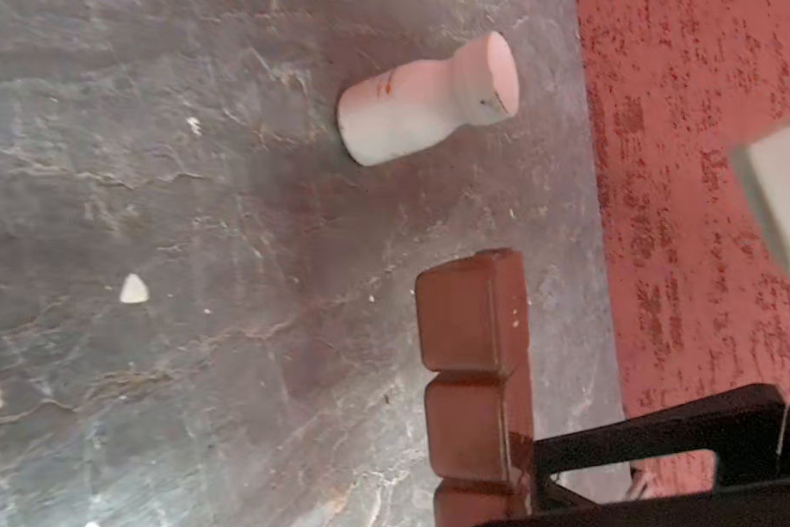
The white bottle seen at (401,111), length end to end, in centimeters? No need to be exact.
Best guess, 8 centimeters.

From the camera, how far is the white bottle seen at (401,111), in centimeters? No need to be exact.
24 centimeters.

